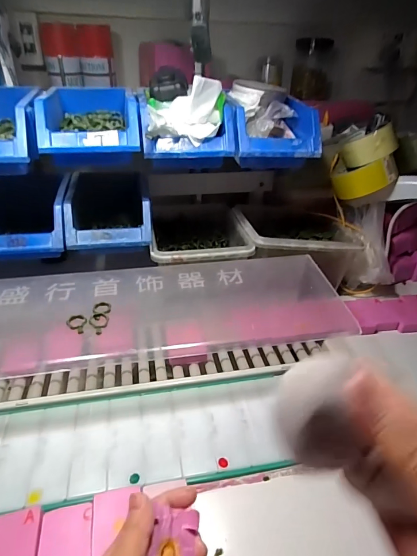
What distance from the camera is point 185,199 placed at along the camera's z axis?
0.689 metres

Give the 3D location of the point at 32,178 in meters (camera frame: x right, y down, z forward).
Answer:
(-0.295, -0.166, 0.604)

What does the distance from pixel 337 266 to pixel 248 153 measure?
25.9cm

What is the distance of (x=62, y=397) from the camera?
1.502ft

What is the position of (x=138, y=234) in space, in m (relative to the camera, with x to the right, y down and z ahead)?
(-0.102, -0.064, 0.527)

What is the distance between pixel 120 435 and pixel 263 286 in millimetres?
308

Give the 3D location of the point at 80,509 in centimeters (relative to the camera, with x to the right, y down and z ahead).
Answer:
(-11.8, 21.5, 33.4)

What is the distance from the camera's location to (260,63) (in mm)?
791

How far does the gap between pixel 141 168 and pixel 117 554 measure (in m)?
0.539

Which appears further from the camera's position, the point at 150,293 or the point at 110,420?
the point at 150,293

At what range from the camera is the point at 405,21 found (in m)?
0.794

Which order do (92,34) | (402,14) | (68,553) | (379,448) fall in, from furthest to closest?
(402,14), (92,34), (68,553), (379,448)

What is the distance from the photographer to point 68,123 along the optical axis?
19.43 inches

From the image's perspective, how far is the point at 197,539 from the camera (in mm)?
279

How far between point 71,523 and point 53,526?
15mm

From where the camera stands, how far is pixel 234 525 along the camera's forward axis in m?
0.341

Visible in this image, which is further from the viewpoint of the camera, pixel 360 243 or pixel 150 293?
pixel 360 243

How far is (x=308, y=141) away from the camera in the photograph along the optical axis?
0.513m

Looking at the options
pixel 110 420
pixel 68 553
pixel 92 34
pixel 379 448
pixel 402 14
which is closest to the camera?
pixel 379 448

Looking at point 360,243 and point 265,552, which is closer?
point 265,552

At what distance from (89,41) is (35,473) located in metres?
0.719

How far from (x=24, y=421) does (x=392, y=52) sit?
3.318 feet

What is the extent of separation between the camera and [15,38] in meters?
0.670
